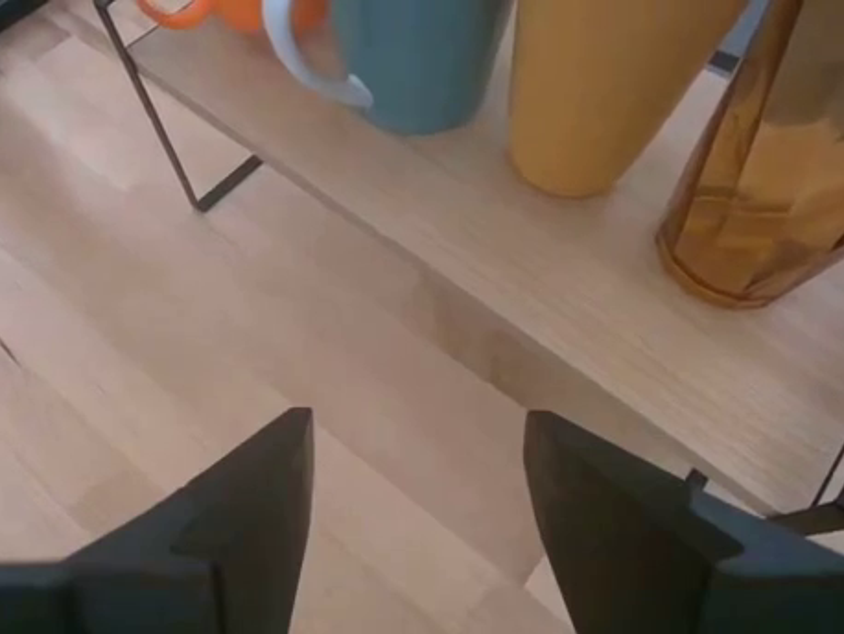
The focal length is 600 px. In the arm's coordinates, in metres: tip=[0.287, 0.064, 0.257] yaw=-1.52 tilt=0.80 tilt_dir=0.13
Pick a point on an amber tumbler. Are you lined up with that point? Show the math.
Amber tumbler: pixel (832, 146)
Going straight down, the gripper lands at: (428, 555)
Gap right in the picture ≈ 0.125 m
Gap up in the picture ≈ 0.096 m
Picture right, in the arm's axes = (cos(yaw), sin(yaw)) = (cos(-1.52), sin(-1.52)) = (0.051, -0.999)
Picture up, in the arm's axes = (-sin(yaw), cos(yaw)) = (0.999, 0.051)
Move = gap right * picture right + gap up * picture up = 0.125 * (0.051, -0.999) + 0.096 * (0.999, 0.051) = (0.102, -0.120) m
New position = tip + move = (0.287, 0.064) + (0.102, -0.120) = (0.389, -0.056) m
Distance to move = sqrt(0.102^2 + (-0.120)^2) = 0.157 m
Lined up (within 0.02 m)? 0.157 >= 0.02, so no
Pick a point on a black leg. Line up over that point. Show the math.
Black leg: pixel (205, 201)
Going straight down, the gripper lands at: (428, 555)
Gap right in the picture ≈ -0.165 m
Gap up in the picture ≈ 0.261 m
Picture right, in the arm's axes = (cos(yaw), sin(yaw)) = (cos(-1.52), sin(-1.52)) = (0.051, -0.999)
Picture up, in the arm's axes = (-sin(yaw), cos(yaw)) = (0.999, 0.051)
Move = gap right * picture right + gap up * picture up = -0.165 * (0.051, -0.999) + 0.261 * (0.999, 0.051) = (0.252, 0.178) m
New position = tip + move = (0.287, 0.064) + (0.252, 0.178) = (0.539, 0.242) m
Distance to move = sqrt(0.252^2 + 0.178^2) = 0.309 m
Lined up before the move (within 0.02 m)? 0.309 >= 0.02, so no
